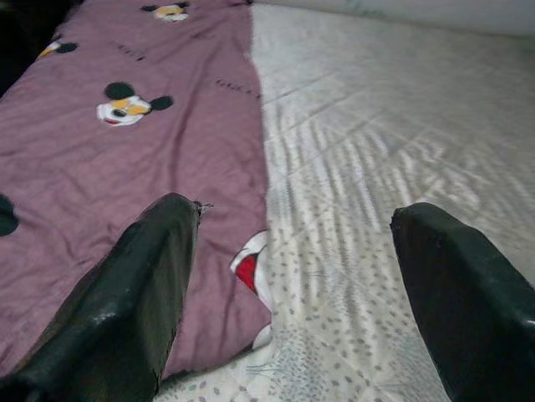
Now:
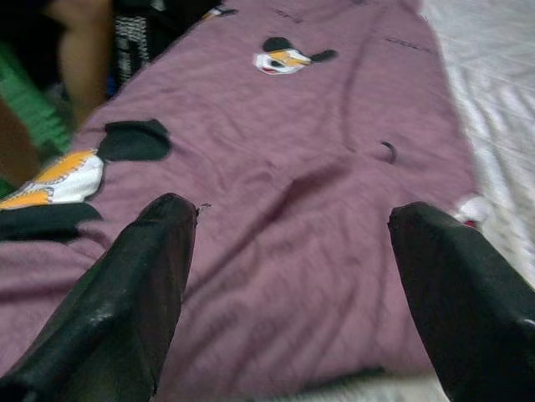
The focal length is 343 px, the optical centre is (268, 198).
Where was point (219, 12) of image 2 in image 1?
[58, 47]
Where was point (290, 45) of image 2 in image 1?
[132, 91]
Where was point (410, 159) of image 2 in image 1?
[217, 210]
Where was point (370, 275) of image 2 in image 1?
hidden
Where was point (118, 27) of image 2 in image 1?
out of view
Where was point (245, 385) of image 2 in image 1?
out of view
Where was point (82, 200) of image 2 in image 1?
out of view
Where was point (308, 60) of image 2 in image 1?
[148, 107]
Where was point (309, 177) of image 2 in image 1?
hidden
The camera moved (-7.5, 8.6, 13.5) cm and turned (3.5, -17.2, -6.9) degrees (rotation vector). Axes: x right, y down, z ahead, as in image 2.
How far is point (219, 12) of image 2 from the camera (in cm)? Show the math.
Match in image 1: (58, 47)
Lens distortion: small
Without the rotation = (58, 47) rotated by (-3.5, 17.2, 6.9) degrees = (199, 72)
Disparity in y = 72 - 12 = 60 px
Pixels from centre = 72 - 198 = -126 px
Depth = (focal length * move down - pixels from centre * move ahead) / disparity = (343 * 8.6 - (-126) * 13.5) / 60 = (2949.8 - (-1701)) / 60 = 4650.8 / 60 = 77.5 cm
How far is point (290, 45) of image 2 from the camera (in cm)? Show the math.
Match in image 1: (132, 91)
Lens distortion: small
Without the rotation = (132, 91) rotated by (-3.5, 17.2, 6.9) degrees = (254, 111)
Disparity in y = 111 - 45 = 66 px
Pixels from centre = 111 - 198 = -87 px
Depth = (focal length * move down - pixels from centre * move ahead) / disparity = (343 * 8.6 - (-87) * 13.5) / 66 = (2949.8 - (-1174.5)) / 66 = 4124.3 / 66 = 62.5 cm
